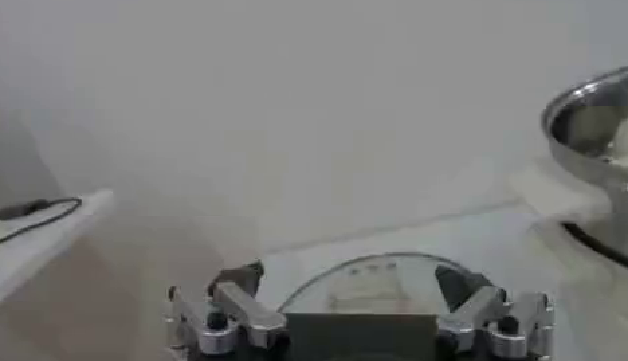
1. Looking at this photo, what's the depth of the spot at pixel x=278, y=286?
The camera is separated from the spot at pixel x=278, y=286 by 0.692 metres.
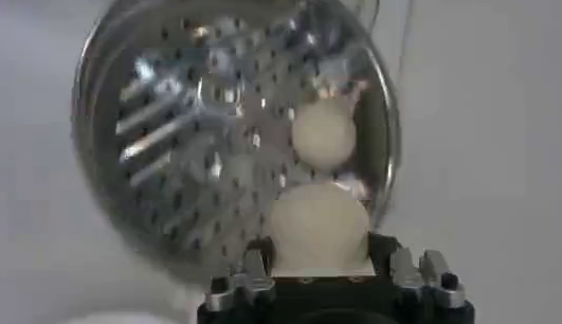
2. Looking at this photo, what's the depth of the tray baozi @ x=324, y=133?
The camera is separated from the tray baozi @ x=324, y=133 by 0.360 metres.
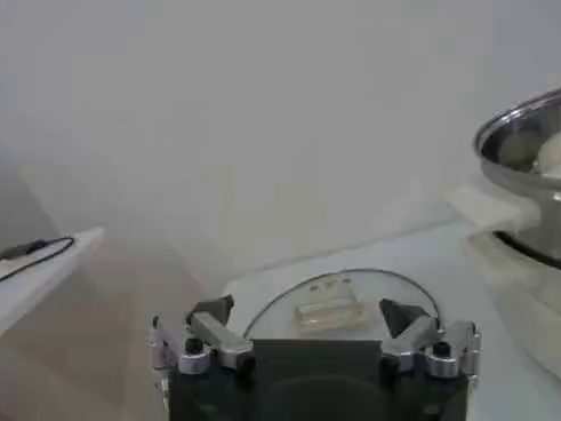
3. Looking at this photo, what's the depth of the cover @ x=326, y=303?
The camera is separated from the cover @ x=326, y=303 by 0.519 metres.
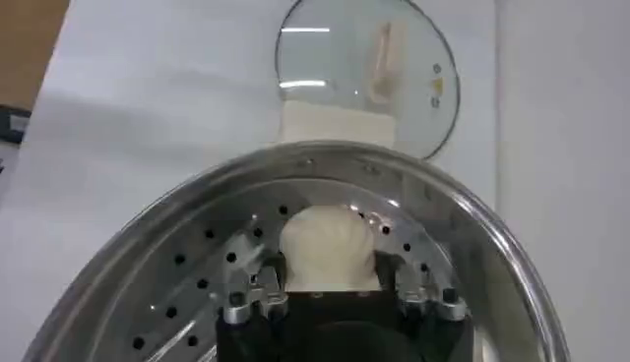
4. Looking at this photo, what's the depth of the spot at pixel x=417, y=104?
The camera is separated from the spot at pixel x=417, y=104 by 0.462 metres.
